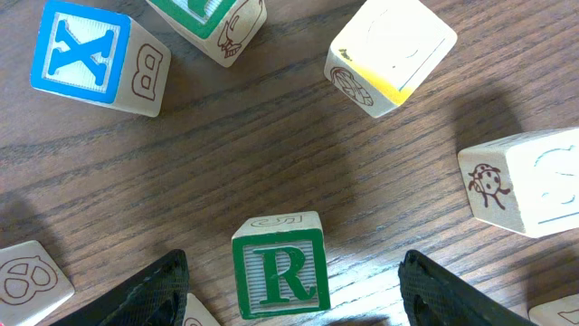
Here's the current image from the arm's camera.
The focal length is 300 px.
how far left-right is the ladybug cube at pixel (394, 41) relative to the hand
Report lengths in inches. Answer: 1.3 inches right
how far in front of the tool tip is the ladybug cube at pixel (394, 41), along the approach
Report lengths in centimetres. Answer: about 2.8 centimetres
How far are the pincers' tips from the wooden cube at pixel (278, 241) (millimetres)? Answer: about 10 millimetres
